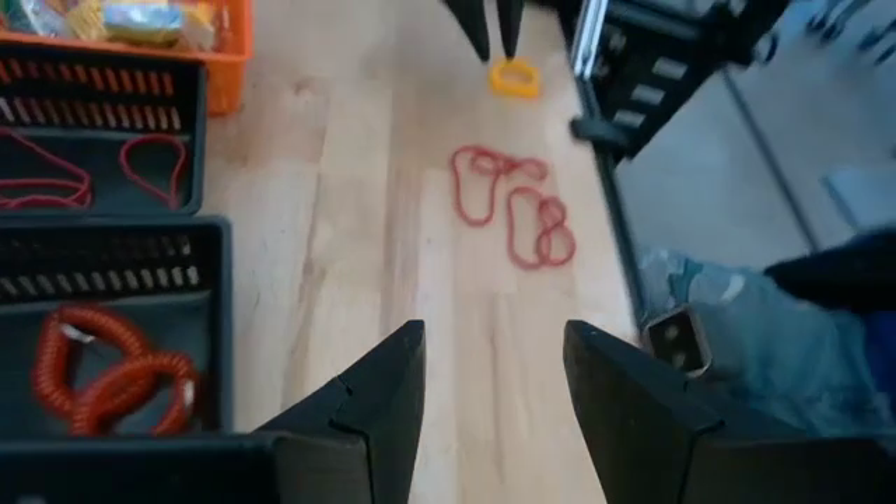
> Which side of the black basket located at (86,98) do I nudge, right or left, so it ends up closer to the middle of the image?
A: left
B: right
A
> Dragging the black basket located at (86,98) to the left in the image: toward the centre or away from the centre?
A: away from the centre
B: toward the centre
A
